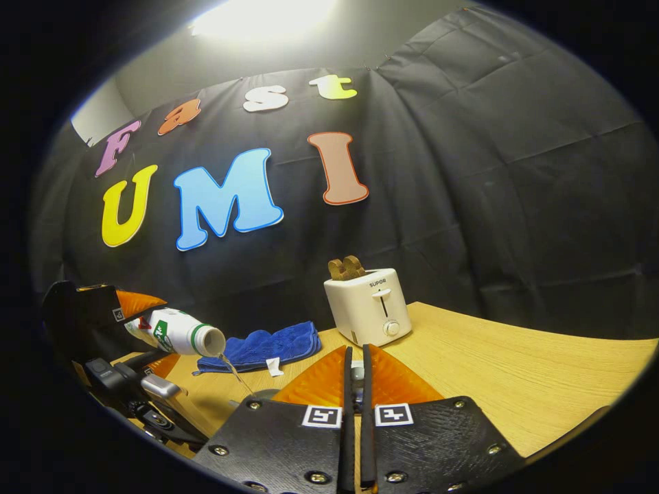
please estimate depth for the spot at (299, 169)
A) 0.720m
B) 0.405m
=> A
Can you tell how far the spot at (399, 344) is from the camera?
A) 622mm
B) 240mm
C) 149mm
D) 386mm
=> D
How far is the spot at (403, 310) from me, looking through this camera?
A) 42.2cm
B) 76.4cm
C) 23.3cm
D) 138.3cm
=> A
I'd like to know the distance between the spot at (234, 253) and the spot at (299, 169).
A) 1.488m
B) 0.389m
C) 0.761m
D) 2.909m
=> B
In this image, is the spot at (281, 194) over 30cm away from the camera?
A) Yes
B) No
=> A
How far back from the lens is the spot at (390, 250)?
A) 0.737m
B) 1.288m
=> A
